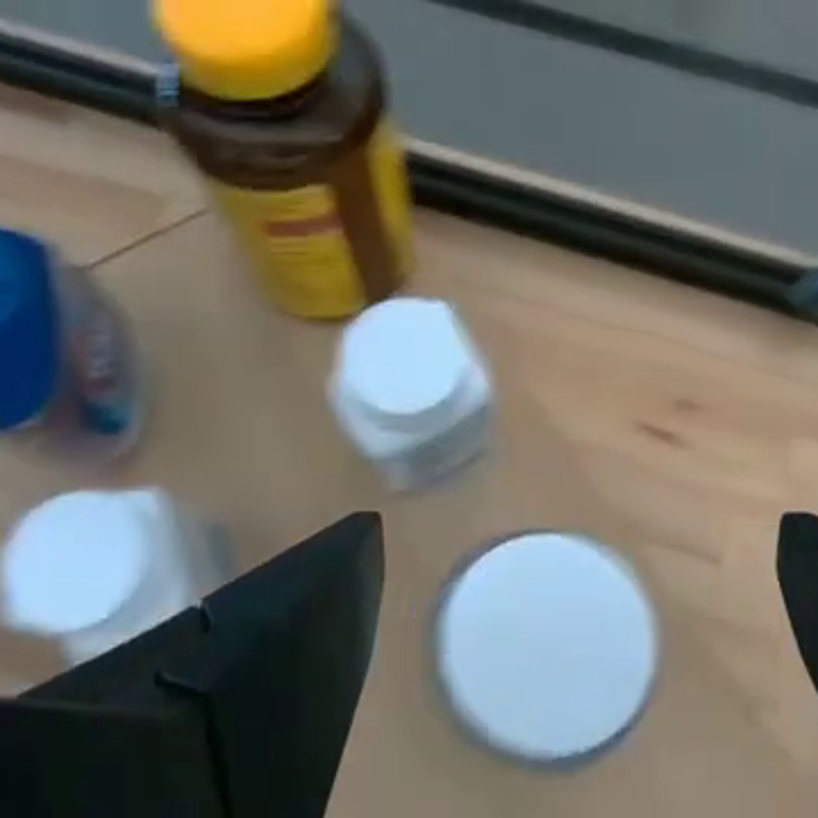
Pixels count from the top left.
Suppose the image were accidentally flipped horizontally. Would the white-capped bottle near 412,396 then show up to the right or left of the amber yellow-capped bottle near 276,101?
left
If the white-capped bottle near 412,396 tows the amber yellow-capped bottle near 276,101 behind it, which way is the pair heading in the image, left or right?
right
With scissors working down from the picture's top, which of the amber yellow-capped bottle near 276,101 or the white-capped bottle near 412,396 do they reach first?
the amber yellow-capped bottle
